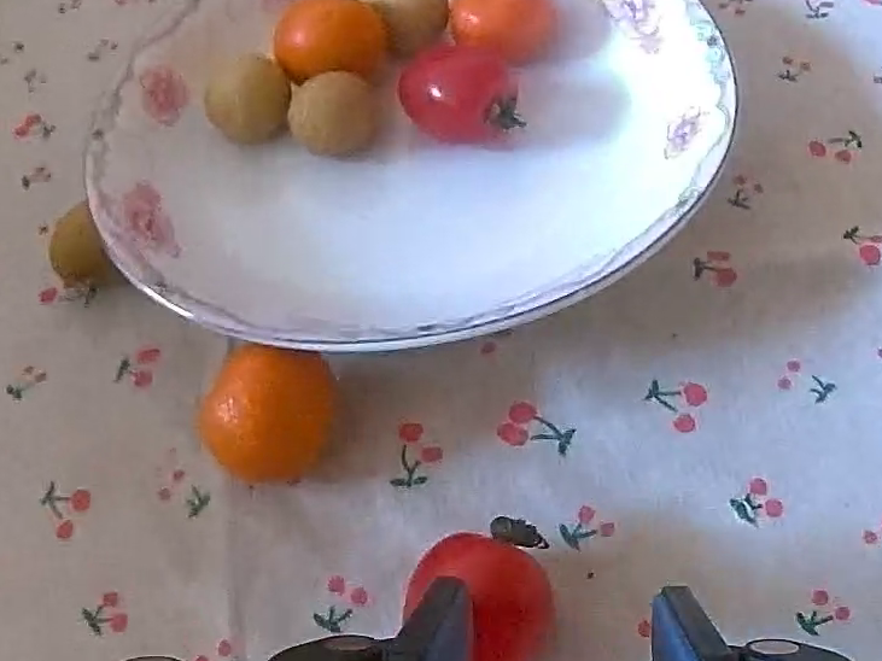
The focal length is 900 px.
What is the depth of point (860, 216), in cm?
25.3
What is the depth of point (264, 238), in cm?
23.9
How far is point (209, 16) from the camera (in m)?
0.26
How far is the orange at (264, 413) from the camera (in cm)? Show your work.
Physical size ≈ 3.1 cm
Edge pixels: (254, 483), (275, 347)
Size in pixels = √((275 - 254)² + (483 - 347)²) = 138 px
Depth = focal length · physical size / size in pixels = 900 · 3.1 / 138 = 20.2 cm
